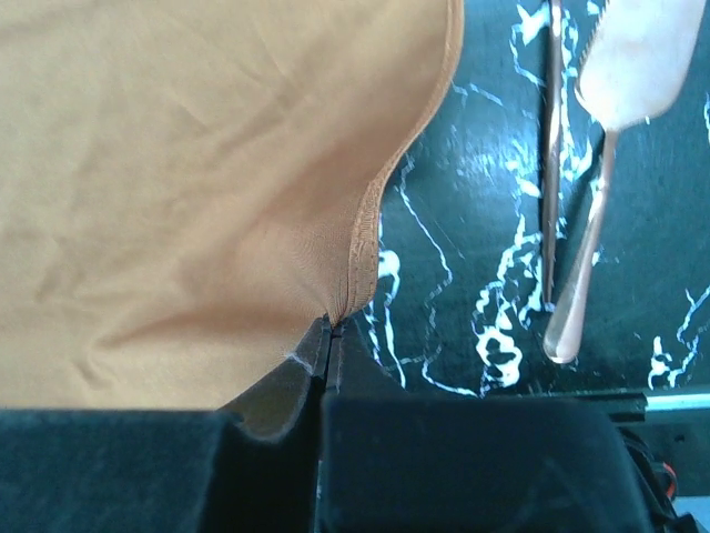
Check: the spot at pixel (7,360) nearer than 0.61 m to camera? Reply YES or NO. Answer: YES
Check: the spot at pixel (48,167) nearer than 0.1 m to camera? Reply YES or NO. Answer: NO
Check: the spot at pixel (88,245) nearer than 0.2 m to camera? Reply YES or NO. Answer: NO
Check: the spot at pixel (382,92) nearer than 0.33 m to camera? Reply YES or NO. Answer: YES
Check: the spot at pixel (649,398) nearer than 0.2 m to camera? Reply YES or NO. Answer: NO
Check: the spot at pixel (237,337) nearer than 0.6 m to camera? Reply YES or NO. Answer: YES
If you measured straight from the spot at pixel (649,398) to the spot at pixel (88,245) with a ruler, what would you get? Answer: 0.350 m
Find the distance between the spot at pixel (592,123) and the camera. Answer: 0.227 m
